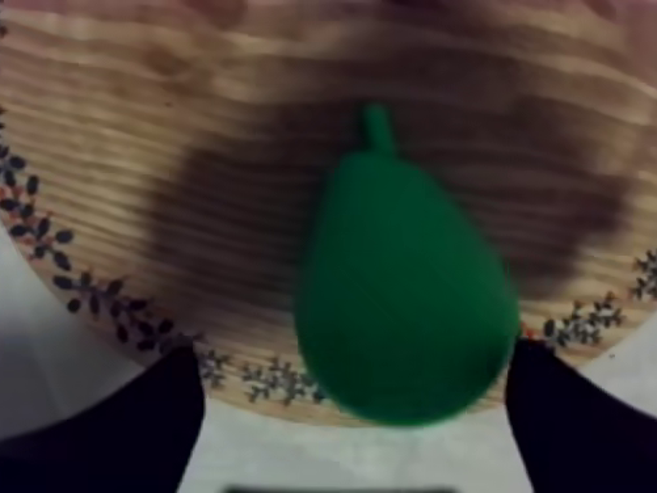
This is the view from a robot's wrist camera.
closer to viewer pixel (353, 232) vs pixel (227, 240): pixel (353, 232)
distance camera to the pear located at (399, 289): 0.12 m
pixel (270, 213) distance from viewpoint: 0.17 m
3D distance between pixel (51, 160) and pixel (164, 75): 0.05 m
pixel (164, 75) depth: 0.15 m
